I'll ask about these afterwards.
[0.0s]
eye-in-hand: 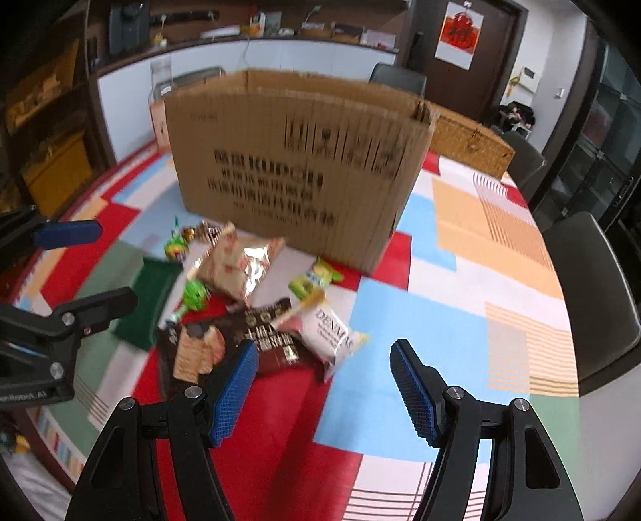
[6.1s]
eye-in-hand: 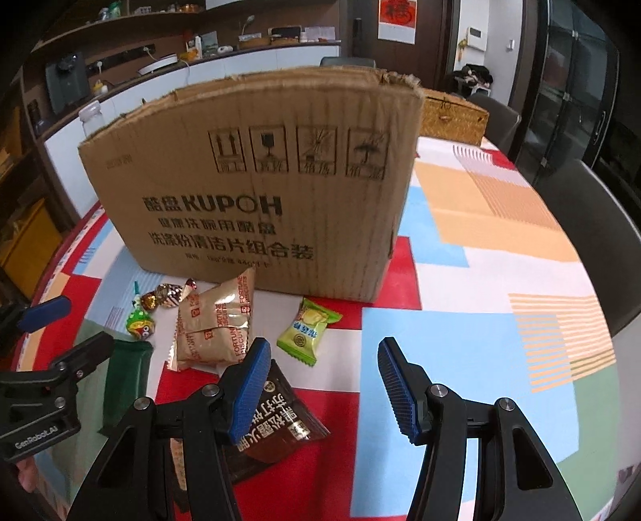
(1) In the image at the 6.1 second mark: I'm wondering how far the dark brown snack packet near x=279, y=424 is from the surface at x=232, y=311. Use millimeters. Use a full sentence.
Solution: In the real scene, the surface at x=232, y=311 and the dark brown snack packet near x=279, y=424 are separated by 75 millimeters, point to point.
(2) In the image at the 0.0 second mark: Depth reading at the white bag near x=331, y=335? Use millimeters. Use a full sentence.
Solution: The camera is separated from the white bag near x=331, y=335 by 172 millimeters.
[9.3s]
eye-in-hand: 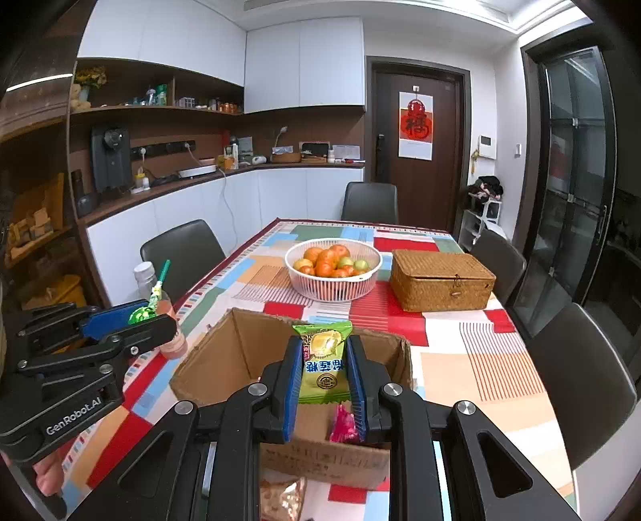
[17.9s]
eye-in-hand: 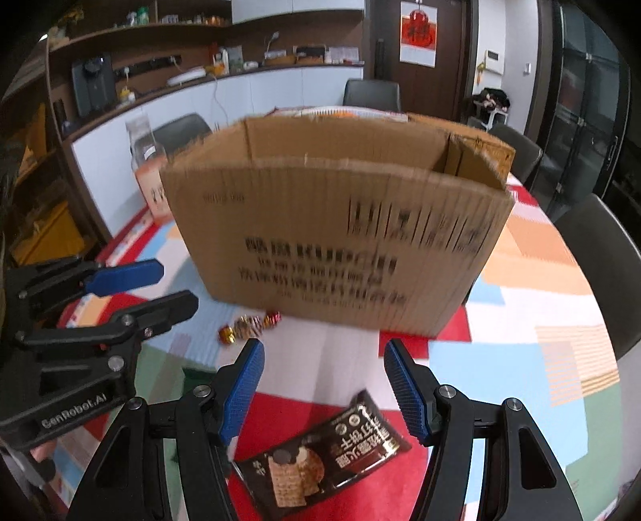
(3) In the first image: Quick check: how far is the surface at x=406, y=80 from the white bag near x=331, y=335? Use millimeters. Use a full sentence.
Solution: The distance from the surface at x=406, y=80 to the white bag near x=331, y=335 is 1772 millimeters.
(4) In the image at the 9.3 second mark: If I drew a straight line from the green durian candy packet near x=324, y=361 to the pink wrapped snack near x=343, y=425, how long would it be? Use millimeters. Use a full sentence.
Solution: Measured in 3D, the distance from the green durian candy packet near x=324, y=361 to the pink wrapped snack near x=343, y=425 is 221 millimeters.
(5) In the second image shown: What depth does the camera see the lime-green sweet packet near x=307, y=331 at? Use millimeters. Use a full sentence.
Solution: Measured from the camera, the lime-green sweet packet near x=307, y=331 is 165 millimeters away.
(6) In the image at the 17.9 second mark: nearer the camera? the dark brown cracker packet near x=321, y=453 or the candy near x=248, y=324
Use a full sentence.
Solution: Checking the dark brown cracker packet near x=321, y=453 against the candy near x=248, y=324, the one with less depth is the dark brown cracker packet.
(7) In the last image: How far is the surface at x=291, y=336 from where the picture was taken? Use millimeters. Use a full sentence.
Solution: In camera coordinates, the surface at x=291, y=336 has a depth of 221 millimeters.
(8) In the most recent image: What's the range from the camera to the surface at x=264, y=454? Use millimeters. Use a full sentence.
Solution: The distance from the camera to the surface at x=264, y=454 is 138 millimeters.
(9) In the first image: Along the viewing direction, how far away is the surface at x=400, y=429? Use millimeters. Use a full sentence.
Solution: The distance between the lens and the surface at x=400, y=429 is 159 millimeters.
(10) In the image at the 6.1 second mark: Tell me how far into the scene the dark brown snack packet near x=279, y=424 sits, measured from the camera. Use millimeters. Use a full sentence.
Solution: Looking through the camera, the dark brown snack packet near x=279, y=424 is about 125 millimeters away.
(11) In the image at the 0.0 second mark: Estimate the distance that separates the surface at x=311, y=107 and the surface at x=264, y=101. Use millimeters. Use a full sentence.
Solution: The direct distance between the surface at x=311, y=107 and the surface at x=264, y=101 works out to 36 millimeters.
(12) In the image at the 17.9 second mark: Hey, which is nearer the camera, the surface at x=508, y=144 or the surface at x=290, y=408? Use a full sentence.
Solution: Of the surface at x=508, y=144 and the surface at x=290, y=408, the one in front from the camera's view is the surface at x=290, y=408.
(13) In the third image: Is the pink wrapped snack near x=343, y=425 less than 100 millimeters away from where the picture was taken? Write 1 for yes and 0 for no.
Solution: 0
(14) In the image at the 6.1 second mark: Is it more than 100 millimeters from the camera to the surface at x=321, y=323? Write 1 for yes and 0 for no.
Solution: 1
